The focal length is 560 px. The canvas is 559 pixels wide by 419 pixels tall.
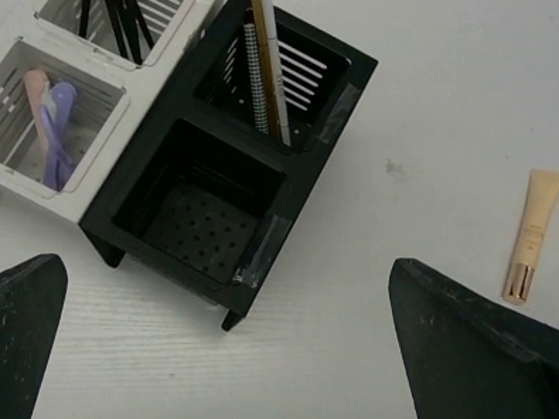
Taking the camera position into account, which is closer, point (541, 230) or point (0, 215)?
point (0, 215)

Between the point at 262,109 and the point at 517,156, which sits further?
the point at 517,156

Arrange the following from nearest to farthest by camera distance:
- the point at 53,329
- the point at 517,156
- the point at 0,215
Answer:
1. the point at 53,329
2. the point at 0,215
3. the point at 517,156

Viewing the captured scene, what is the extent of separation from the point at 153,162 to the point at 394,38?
299 millimetres

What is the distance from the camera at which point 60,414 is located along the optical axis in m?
0.389

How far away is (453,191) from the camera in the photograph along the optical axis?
0.488 meters

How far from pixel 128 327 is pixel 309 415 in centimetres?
15.1

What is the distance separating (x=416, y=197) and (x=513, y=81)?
0.159 m

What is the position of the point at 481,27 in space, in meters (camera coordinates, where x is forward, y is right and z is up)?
(0.543, 0.196, 0.176)

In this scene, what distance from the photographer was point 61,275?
0.150m

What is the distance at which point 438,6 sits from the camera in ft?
1.779

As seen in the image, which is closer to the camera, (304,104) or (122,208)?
(122,208)

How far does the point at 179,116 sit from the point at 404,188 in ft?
0.752

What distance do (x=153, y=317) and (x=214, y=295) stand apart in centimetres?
13.5

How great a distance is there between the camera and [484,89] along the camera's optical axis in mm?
523

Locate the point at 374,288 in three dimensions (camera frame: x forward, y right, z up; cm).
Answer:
(45.2, 7.6, -6.3)

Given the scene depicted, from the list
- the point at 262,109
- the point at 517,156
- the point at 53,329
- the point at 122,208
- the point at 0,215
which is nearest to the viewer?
the point at 53,329

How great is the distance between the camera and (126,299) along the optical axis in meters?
0.419

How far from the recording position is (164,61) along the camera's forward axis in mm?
338

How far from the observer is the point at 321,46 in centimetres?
35.8

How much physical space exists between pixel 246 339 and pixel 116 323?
0.100 m

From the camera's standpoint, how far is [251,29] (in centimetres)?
36.2

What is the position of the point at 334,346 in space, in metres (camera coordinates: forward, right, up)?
(0.434, 0.042, -0.106)
